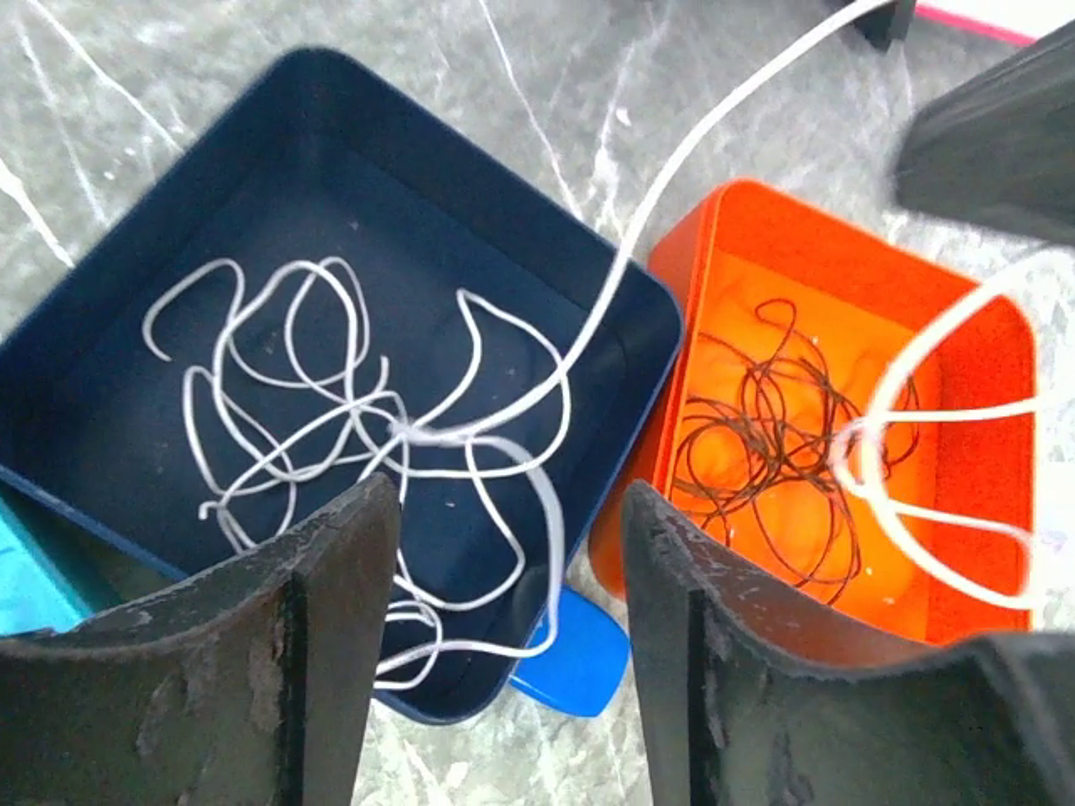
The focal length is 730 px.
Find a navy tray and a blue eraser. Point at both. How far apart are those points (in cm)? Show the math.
Navy tray: pixel (328, 172), depth ≈ 31.2 cm
Blue eraser: pixel (571, 679), depth ≈ 27.6 cm
Gap across the image ≈ 23.0 cm
Depth gap = 31.2 - 27.6 = 3.6 cm
Straight-line distance = √(gap across the image² + depth gap²) = √(23.0² + 3.6²) = 23.3 cm
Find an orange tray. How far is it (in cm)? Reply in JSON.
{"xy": [755, 251], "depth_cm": 36.7}
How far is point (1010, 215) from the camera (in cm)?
10.4
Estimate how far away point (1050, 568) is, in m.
0.33
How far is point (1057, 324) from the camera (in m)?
0.45
